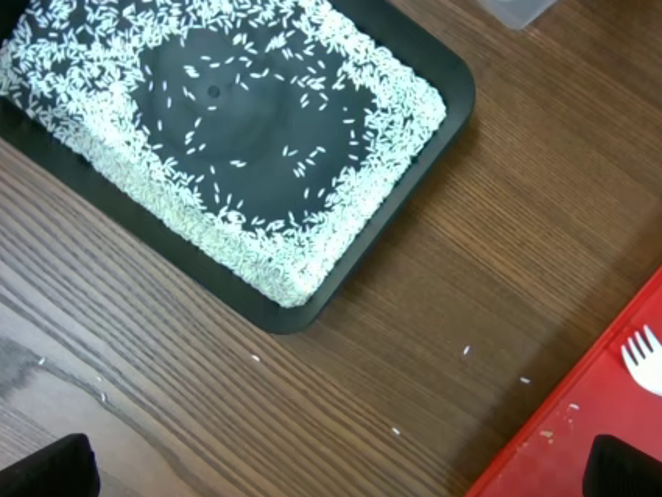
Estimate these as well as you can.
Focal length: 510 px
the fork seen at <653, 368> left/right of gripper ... Right.
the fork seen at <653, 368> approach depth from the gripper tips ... 19.6 cm.
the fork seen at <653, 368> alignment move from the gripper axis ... Right: 19.9 cm, then down: 12.1 cm.
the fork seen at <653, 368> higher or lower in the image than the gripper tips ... Higher.
